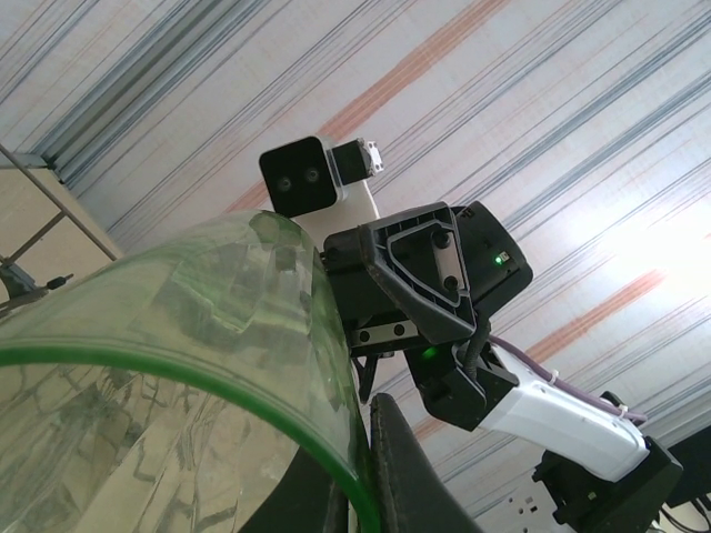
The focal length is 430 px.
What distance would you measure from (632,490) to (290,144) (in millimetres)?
435

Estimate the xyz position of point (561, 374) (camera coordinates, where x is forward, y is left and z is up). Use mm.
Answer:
(783, -383, -202)

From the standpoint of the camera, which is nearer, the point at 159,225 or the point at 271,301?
the point at 271,301

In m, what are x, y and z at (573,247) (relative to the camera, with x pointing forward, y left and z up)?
(0.728, -0.377, 0.028)

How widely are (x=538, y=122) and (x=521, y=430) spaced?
51.1 cm

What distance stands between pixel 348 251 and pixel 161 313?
0.497 feet

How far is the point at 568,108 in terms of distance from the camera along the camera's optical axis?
0.679m

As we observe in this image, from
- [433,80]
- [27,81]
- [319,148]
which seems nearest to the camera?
[319,148]

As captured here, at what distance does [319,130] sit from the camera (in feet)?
2.302

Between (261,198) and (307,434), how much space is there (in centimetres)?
69.1

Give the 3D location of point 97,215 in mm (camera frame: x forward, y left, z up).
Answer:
(742, 439, 83)

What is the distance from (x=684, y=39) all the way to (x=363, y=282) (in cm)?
73.9

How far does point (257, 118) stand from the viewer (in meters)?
0.700

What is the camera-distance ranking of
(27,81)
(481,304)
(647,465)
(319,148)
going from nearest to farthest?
(319,148) < (481,304) < (647,465) < (27,81)

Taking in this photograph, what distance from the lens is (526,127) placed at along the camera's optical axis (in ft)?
2.258

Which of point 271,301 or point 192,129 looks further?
point 192,129

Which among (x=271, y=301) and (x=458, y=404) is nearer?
(x=271, y=301)

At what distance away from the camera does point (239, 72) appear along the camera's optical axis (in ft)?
2.243

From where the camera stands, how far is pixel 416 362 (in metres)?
0.346

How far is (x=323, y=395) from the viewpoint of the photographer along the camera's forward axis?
0.081 metres

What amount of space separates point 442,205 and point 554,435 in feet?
0.912

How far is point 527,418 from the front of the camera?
1.174ft

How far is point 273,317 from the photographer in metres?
0.094
